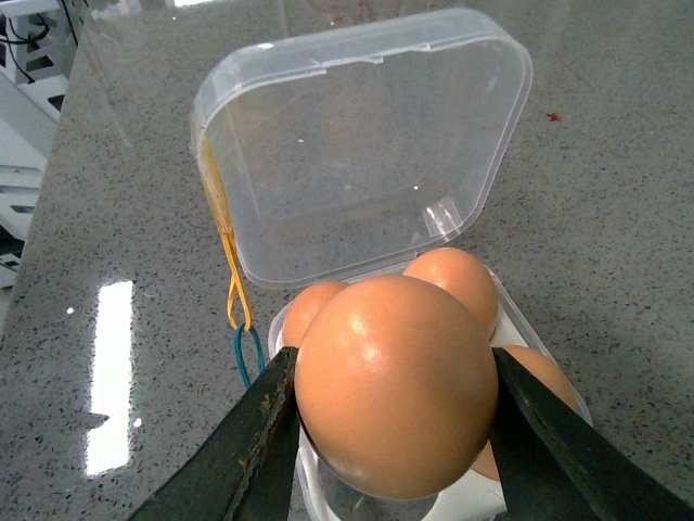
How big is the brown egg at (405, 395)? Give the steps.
Physical span ~ 3.9 cm
Edge pixels: (321, 311), (471, 461)
Span in the image = sqrt((471 - 321)**2 + (461 - 311)**2) = 212 px
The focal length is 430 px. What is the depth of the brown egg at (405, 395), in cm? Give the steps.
Distance from the camera = focal length * physical span / span in the image = 430 * 3.9 / 212 = 7.9 cm
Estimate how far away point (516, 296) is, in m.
0.23
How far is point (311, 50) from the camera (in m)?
0.11
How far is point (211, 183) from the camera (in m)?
0.13
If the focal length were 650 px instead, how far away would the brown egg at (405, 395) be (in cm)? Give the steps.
Distance from the camera = focal length * physical span / span in the image = 650 * 3.9 / 212 = 12.0 cm
